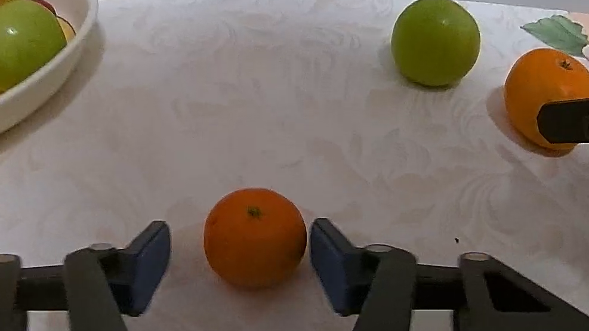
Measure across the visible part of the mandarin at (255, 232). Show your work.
Actual size ≈ 3.6 cm
Edges: (255, 188), (255, 290)
Size in pixels = 290 - 188 = 102 px
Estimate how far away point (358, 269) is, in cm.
10.5
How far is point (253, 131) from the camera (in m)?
0.220
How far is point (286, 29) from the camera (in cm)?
29.1
